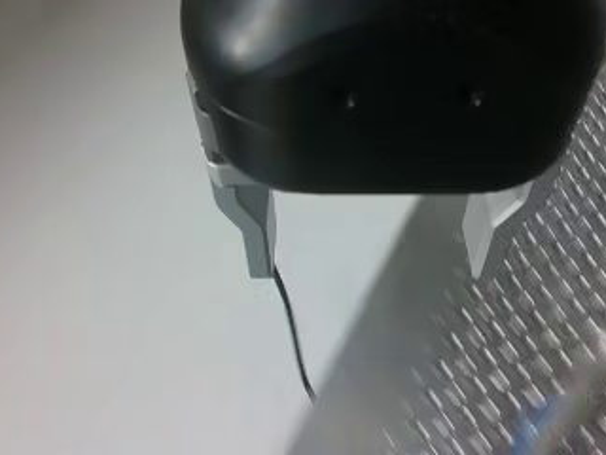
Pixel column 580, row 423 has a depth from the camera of 31.3 centimeters.
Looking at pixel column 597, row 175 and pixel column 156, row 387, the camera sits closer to pixel column 156, row 387.
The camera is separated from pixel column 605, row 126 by 46.3 centimeters.
